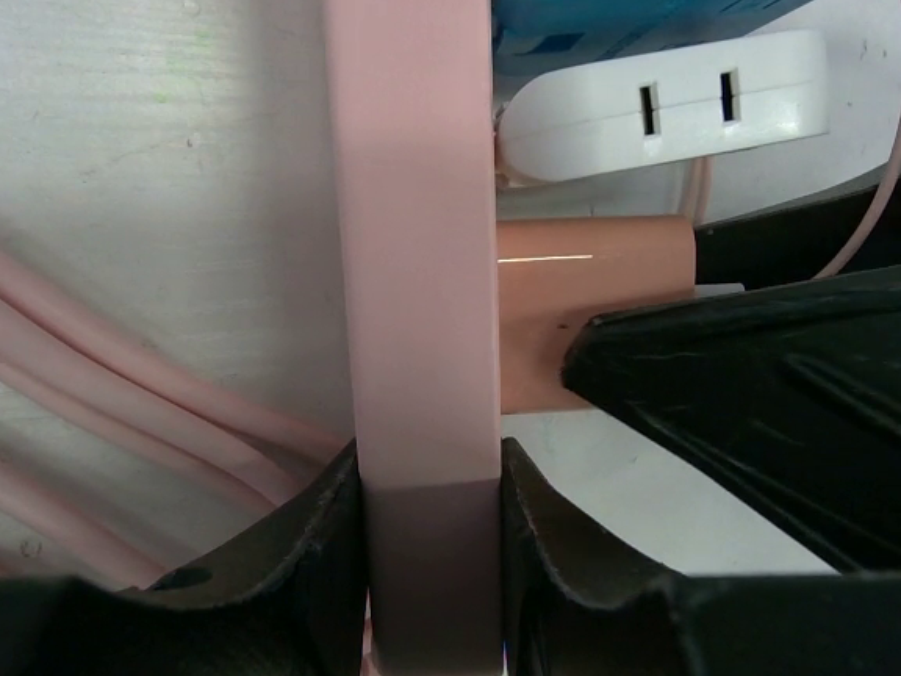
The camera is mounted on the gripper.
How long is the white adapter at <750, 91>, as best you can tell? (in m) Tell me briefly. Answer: It comes to about 0.052 m.
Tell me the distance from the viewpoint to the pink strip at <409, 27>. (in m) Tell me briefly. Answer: Looks like 0.089 m.
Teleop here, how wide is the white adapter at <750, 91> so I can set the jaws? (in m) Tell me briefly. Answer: Something like 0.015 m.
